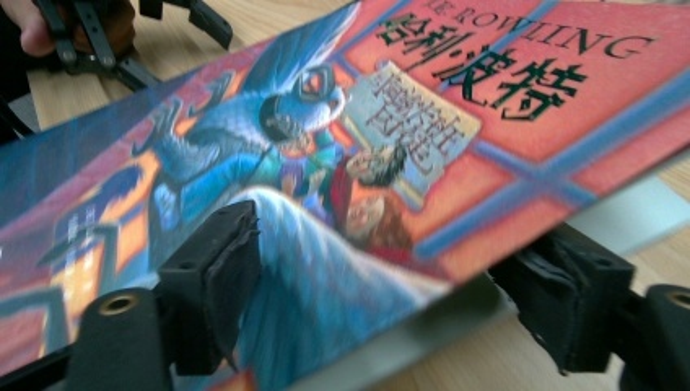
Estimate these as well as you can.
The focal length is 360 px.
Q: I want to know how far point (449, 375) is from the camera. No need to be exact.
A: 15cm
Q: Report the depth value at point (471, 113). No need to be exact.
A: 12cm
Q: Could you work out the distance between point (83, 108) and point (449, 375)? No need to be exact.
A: 34cm
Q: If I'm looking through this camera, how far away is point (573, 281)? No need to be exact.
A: 7cm
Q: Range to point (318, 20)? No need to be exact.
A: 19cm
